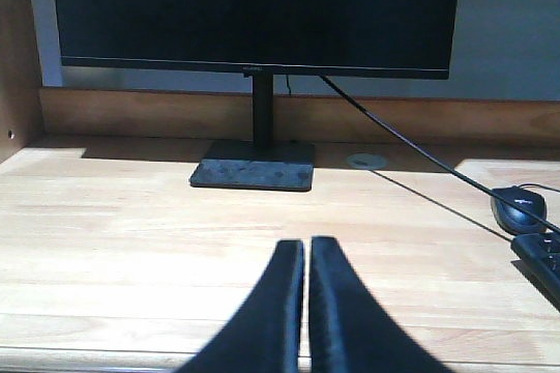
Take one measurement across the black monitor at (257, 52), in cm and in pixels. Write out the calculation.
Physical span ≈ 52.9 cm
Edges: (59, 52), (450, 52)
Apparent span = 450 − 59 = 391 px
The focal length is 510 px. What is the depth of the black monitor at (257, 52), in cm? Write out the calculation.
Depth = focal length × physical span / apparent span = 510 × 52.9 / 391 = 69.0 cm
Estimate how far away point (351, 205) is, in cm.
68.0
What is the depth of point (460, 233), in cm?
62.3
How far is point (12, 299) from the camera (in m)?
0.478
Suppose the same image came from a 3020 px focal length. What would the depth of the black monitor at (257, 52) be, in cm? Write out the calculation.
Depth = focal length × physical span / apparent span = 3020 × 52.9 / 391 = 408.6 cm
